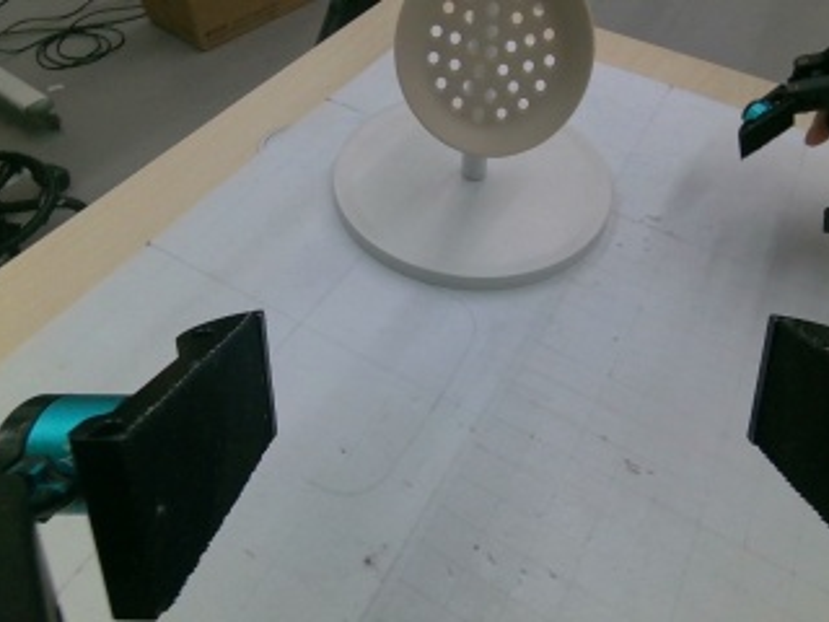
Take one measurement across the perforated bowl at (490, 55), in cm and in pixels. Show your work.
True size ≈ 11.2 cm
Edges: (400, 79), (589, 79)
Size in the image = 589 - 400 = 189 px
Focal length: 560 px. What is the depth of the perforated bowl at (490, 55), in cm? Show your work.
Distance from the camera = focal length × true size / size in the image = 560 × 11.2 / 189 = 33.2 cm
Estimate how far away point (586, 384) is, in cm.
33.2
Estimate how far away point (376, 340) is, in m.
0.343
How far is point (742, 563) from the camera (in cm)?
27.6
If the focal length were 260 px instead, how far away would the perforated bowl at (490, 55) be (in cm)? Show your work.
Distance from the camera = focal length × true size / size in the image = 260 × 11.2 / 189 = 15.4 cm
